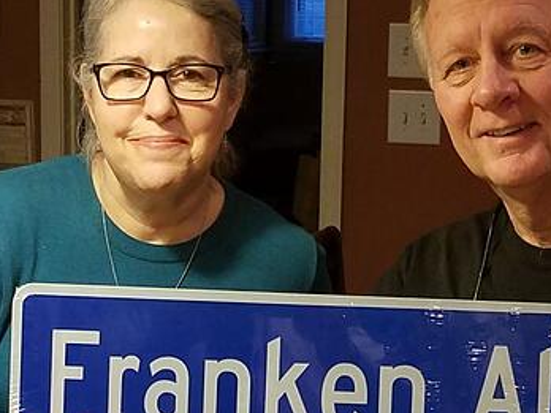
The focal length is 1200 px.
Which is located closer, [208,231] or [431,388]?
[431,388]

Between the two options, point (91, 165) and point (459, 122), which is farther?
point (91, 165)

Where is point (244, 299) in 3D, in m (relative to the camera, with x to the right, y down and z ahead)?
(-0.03, 0.08, 1.03)

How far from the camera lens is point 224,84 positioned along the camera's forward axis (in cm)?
147

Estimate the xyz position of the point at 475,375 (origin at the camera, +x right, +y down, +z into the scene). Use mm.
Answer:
(174, 147, 1026)

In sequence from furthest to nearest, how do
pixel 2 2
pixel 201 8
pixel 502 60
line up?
1. pixel 2 2
2. pixel 201 8
3. pixel 502 60

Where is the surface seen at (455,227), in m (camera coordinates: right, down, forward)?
(0.22, 0.03, 1.46)

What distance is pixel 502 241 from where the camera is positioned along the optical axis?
4.59 feet

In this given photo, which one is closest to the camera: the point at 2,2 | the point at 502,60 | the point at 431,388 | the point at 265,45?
the point at 431,388

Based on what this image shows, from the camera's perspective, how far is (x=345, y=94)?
3.51 meters

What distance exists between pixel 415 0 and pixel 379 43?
210 centimetres

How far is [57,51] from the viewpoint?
12.9 ft

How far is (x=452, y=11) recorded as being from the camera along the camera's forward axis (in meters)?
1.28

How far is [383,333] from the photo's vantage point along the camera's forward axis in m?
1.03

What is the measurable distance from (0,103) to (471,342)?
10.5 ft

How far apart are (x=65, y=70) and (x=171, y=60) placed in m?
2.57

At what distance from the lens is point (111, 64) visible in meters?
1.45

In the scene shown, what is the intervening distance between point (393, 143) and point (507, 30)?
7.39 ft

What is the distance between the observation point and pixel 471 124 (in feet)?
4.15

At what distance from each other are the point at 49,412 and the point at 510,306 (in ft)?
1.33

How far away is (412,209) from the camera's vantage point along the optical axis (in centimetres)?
350

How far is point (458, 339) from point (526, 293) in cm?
34

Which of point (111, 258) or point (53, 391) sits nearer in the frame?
point (53, 391)
